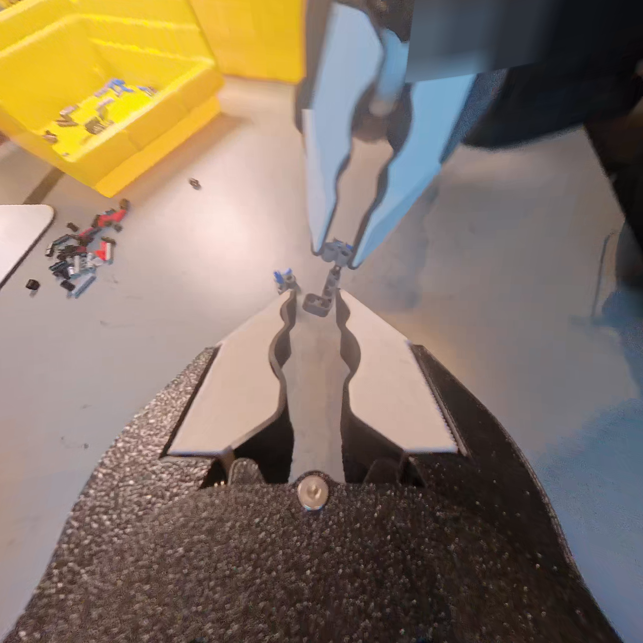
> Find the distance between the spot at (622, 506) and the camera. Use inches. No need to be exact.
~5 inches.
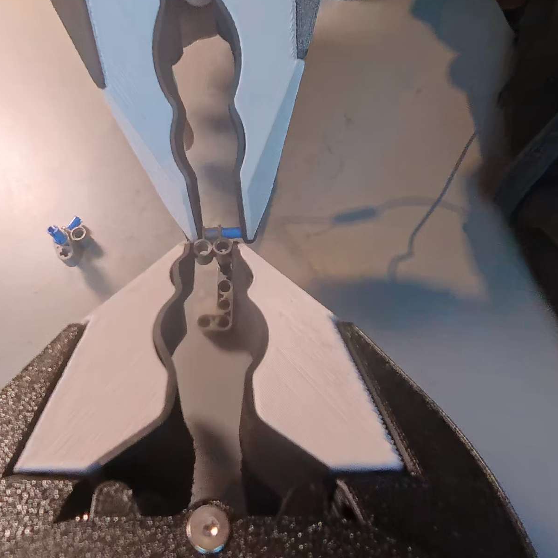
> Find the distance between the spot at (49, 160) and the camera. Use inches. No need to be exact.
~8 inches.
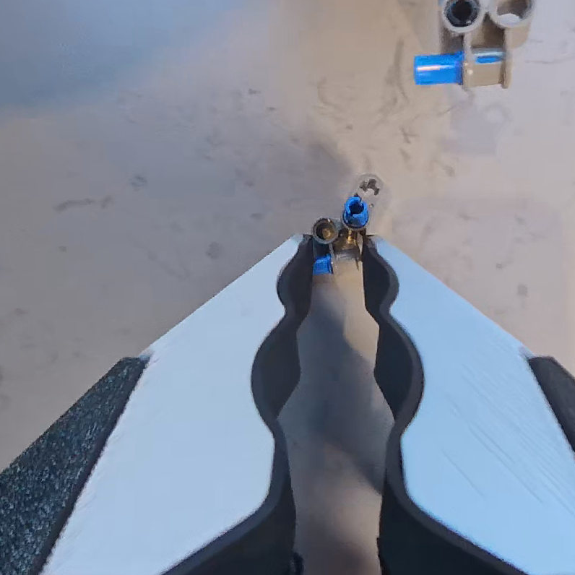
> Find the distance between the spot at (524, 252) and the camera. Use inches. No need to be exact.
~6 inches.
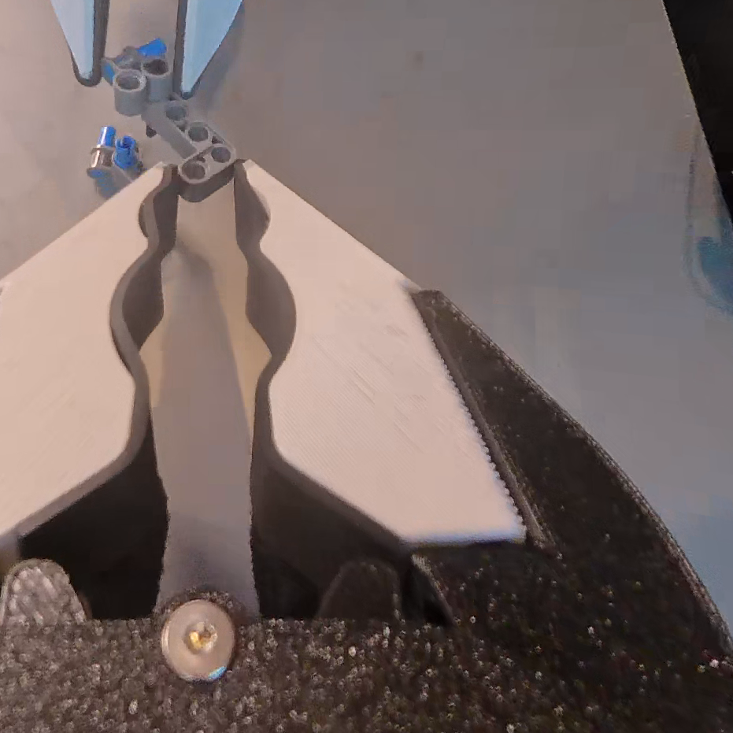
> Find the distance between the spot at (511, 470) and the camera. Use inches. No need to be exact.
~3 inches.
